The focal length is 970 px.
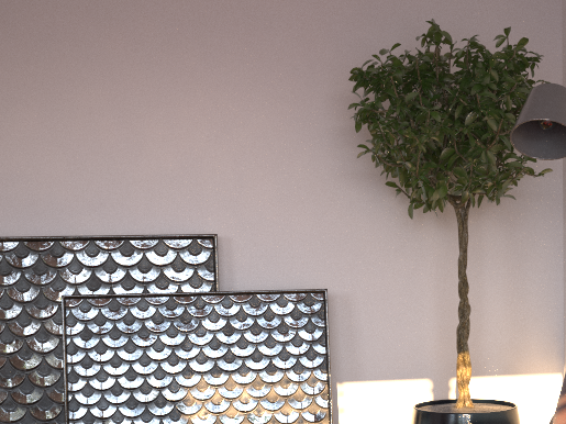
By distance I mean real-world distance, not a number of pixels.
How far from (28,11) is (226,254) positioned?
1.20 m

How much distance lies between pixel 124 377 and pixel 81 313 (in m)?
0.29

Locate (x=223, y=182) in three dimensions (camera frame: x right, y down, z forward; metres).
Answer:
(-0.24, -0.11, 4.05)

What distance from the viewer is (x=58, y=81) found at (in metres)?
4.01

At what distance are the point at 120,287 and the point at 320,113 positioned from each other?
1.08m

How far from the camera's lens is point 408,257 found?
13.5ft

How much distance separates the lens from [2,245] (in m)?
3.87

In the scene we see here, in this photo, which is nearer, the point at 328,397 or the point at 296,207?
the point at 328,397

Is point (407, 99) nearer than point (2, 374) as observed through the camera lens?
Yes

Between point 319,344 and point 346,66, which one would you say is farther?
point 346,66

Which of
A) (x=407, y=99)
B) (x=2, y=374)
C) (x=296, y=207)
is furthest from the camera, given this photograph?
(x=296, y=207)

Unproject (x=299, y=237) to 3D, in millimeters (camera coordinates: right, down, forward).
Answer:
(69, 108, 4064)

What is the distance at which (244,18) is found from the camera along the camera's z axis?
13.4 ft

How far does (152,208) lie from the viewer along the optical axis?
4013 mm

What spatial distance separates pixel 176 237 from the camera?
12.9ft

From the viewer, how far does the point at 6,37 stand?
400 cm

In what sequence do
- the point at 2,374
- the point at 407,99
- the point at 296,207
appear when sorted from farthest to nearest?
the point at 296,207 → the point at 2,374 → the point at 407,99

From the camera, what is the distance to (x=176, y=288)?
12.8 ft

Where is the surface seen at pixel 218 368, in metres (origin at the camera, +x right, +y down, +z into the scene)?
(-0.25, 0.61, 3.80)

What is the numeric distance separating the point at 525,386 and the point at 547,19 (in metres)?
1.58

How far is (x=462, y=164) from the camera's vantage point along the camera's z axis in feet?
12.2

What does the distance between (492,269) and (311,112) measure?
1.01 m

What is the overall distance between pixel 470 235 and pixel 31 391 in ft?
6.24
